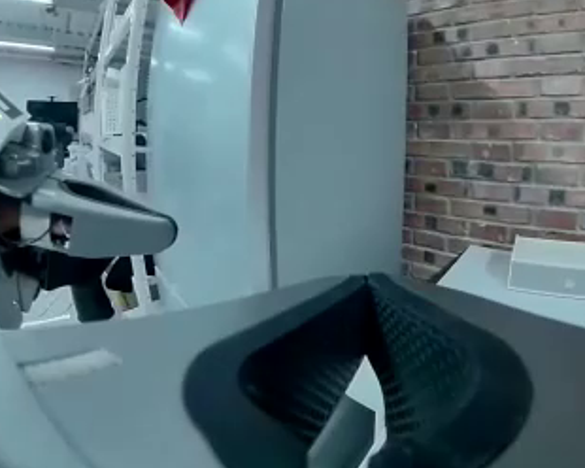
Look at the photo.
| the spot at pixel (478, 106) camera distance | 24.0 in |
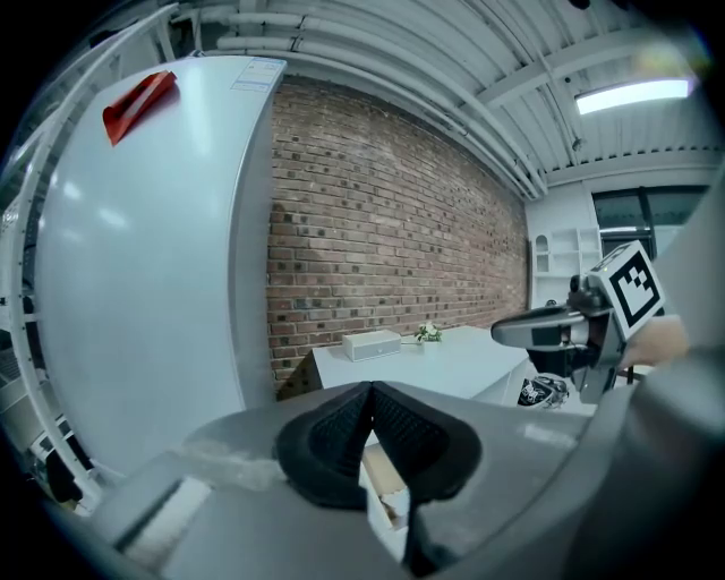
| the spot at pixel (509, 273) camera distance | 67.5 in |
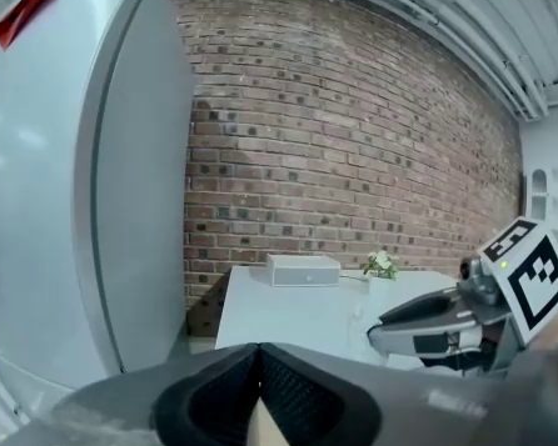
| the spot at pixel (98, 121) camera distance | 6.7 in |
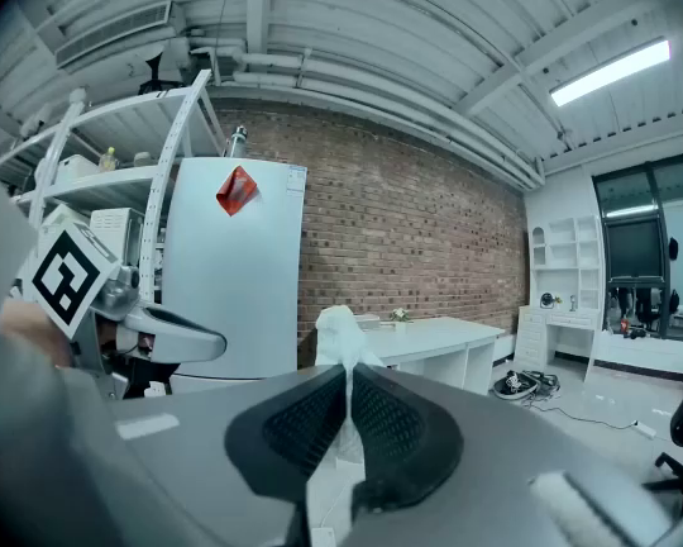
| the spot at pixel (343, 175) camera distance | 55.4 in |
